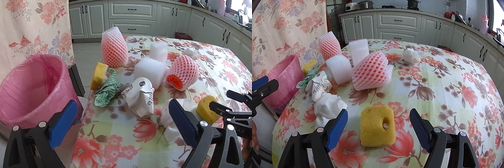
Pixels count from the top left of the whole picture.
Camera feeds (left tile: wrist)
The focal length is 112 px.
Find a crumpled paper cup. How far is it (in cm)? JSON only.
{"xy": [141, 97], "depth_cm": 21.2}
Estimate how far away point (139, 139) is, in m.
0.180
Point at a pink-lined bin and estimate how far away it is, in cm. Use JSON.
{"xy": [33, 89], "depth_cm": 30.1}
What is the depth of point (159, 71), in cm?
24.2
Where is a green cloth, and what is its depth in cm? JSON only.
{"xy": [107, 93], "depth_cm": 24.1}
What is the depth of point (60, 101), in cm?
18.7
